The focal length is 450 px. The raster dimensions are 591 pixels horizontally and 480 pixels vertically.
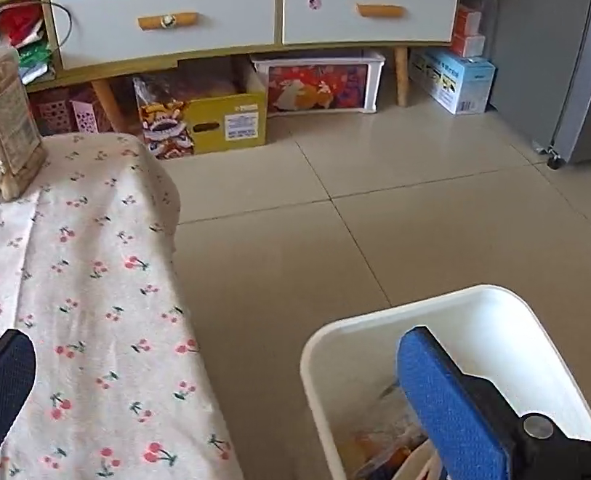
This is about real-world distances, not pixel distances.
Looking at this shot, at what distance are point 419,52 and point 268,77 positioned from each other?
532 mm

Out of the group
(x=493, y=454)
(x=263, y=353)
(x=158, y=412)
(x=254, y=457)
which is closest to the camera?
(x=493, y=454)

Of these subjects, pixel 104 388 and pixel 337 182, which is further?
pixel 337 182

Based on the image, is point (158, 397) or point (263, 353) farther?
point (263, 353)

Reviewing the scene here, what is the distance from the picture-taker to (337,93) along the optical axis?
1105 mm

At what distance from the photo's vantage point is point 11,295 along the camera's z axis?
0.276 meters

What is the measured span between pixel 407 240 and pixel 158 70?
2.191ft

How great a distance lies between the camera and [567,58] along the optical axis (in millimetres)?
884

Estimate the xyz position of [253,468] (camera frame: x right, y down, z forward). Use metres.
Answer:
(-0.043, 0.287, 0.509)

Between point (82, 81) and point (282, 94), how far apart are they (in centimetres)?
48.0

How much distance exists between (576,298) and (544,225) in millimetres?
199

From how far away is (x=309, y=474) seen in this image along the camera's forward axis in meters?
0.378

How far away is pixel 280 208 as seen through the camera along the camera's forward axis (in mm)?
856

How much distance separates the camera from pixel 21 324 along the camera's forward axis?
26.0cm

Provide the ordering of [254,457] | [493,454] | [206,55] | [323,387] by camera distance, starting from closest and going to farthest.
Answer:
[493,454], [323,387], [254,457], [206,55]

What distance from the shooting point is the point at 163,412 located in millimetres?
240

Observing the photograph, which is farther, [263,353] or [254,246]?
[254,246]

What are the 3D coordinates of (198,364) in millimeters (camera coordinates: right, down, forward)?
(-58, 78, 267)

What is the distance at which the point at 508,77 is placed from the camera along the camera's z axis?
1102 mm

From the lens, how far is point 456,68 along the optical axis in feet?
3.726

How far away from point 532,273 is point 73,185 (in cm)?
78.7

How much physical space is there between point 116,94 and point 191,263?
47.9 centimetres

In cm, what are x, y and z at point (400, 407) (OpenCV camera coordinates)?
(11.4, 17.4, 43.8)
